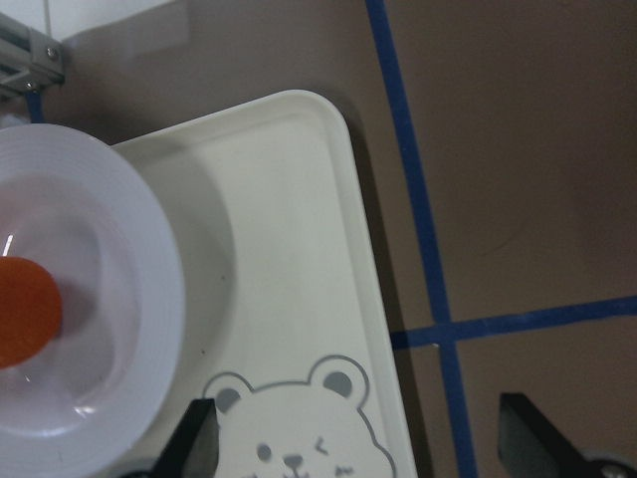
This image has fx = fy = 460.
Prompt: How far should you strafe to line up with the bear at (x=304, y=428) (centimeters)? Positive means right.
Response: -2.2

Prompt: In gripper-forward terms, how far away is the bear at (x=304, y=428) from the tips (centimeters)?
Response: 10.3

